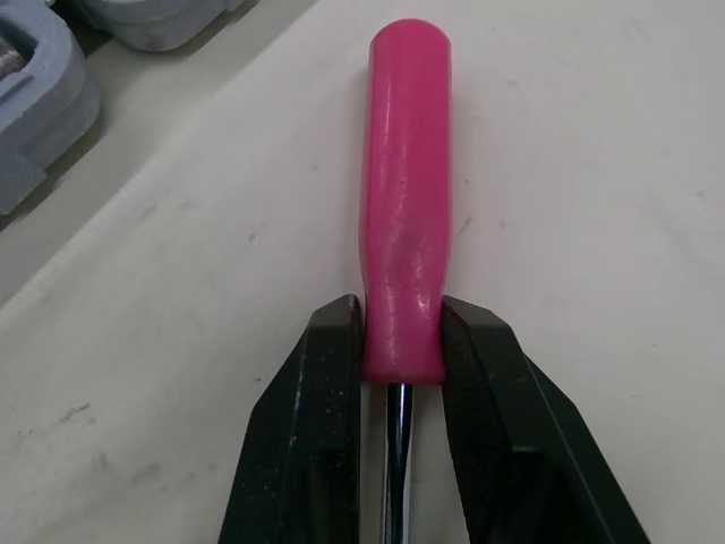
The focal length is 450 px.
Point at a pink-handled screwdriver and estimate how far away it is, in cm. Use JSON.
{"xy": [404, 180], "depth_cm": 9.5}
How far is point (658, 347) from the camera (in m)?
0.103
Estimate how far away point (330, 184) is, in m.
0.113
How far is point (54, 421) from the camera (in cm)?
9.3
